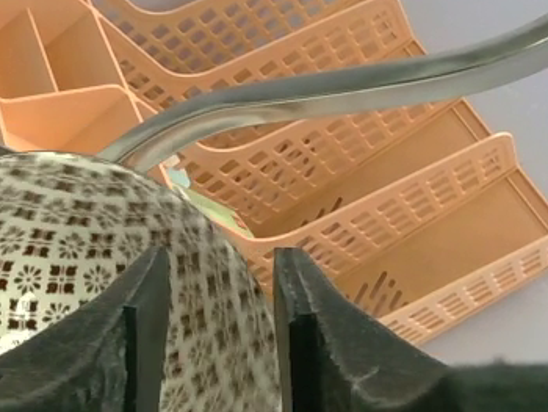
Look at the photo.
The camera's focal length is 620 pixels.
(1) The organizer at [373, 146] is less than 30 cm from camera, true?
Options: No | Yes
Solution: No
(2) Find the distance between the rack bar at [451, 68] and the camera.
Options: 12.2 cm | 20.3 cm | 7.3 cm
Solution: 20.3 cm
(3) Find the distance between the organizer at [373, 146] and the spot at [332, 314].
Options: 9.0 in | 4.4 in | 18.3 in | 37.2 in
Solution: 18.3 in
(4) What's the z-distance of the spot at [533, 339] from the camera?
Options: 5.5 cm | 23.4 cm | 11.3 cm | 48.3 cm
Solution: 48.3 cm
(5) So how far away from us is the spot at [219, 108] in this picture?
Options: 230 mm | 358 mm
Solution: 230 mm
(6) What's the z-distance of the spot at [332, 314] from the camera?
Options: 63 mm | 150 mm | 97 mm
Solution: 97 mm
